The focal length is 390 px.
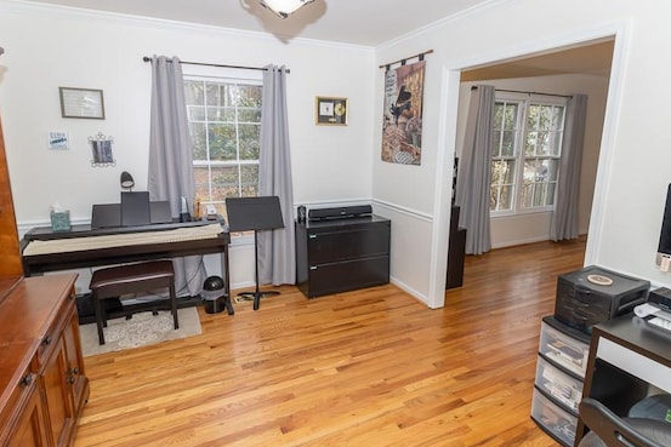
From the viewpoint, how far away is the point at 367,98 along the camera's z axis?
423 cm

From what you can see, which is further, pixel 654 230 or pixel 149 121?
pixel 149 121

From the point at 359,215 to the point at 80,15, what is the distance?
2.97m

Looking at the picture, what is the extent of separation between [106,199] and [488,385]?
3355 millimetres

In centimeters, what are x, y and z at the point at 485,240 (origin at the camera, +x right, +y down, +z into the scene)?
(210, 24, 538)

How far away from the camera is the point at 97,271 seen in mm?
3074

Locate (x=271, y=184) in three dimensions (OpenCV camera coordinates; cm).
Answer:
(-64, -39, 385)

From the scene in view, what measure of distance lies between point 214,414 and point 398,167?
274cm

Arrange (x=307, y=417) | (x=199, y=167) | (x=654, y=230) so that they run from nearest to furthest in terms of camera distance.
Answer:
(x=654, y=230) < (x=307, y=417) < (x=199, y=167)

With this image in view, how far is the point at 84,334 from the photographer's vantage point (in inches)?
122

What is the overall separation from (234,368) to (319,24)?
284 cm

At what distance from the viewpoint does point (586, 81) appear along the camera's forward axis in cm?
567

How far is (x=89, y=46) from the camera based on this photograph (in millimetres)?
3136

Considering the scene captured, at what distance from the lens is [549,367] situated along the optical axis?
2.09 m

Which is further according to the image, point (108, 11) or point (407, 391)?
point (108, 11)

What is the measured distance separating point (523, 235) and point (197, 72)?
497 cm

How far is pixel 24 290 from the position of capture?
198 cm

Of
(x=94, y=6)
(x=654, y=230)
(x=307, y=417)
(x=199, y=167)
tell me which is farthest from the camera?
(x=199, y=167)

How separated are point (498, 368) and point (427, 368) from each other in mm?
491

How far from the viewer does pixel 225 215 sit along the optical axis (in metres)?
3.96

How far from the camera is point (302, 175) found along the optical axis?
4085 millimetres

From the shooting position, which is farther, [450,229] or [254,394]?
[450,229]

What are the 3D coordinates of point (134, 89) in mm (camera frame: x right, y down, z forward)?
(-1719, -1151, 3323)
